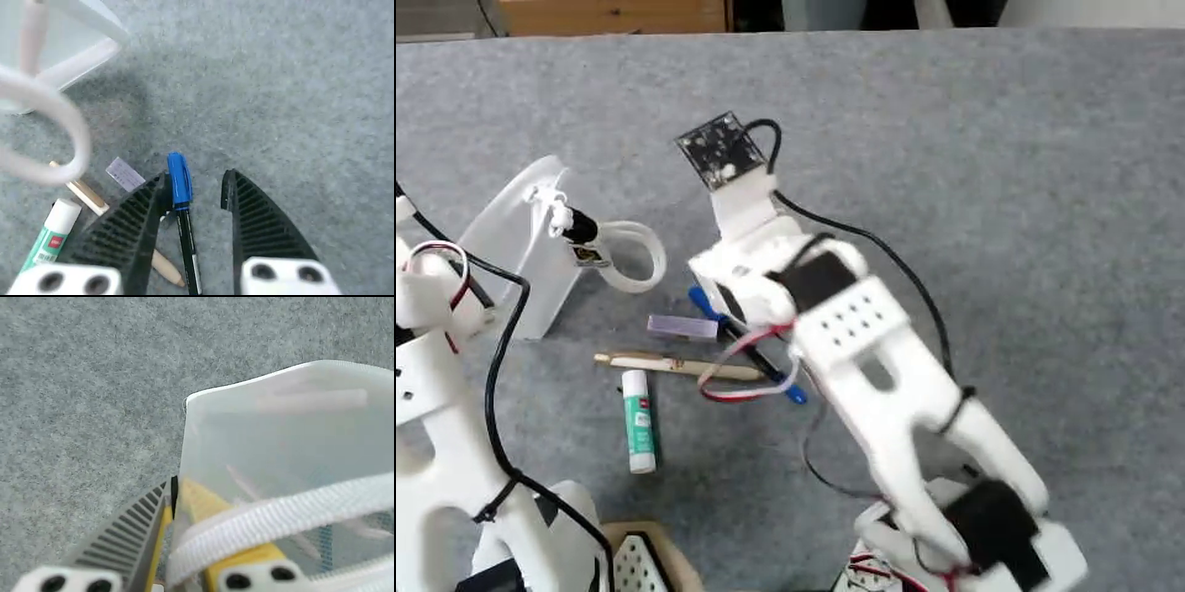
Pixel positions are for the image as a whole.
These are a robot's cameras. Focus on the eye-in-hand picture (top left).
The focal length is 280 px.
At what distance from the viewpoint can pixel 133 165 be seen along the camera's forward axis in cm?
23.4

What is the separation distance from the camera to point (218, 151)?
0.770ft

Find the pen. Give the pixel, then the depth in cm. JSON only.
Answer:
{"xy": [185, 240], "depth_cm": 21.8}

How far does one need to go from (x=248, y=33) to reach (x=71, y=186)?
203 millimetres

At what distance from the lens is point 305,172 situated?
22.9cm

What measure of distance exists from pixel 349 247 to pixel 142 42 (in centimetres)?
24.6

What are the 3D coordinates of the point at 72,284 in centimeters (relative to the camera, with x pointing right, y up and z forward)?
(-2.9, -3.4, 6.8)

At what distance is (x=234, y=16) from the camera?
26.2 centimetres

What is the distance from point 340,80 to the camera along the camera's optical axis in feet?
0.807

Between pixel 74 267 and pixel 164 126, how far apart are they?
0.570 ft

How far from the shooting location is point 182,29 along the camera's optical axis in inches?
10.24

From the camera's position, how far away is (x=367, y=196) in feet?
0.737

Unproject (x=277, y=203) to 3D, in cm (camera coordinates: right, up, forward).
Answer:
(6.8, -4.8, 22.5)

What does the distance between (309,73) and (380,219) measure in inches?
5.27

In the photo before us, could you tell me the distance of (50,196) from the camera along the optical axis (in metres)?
0.230
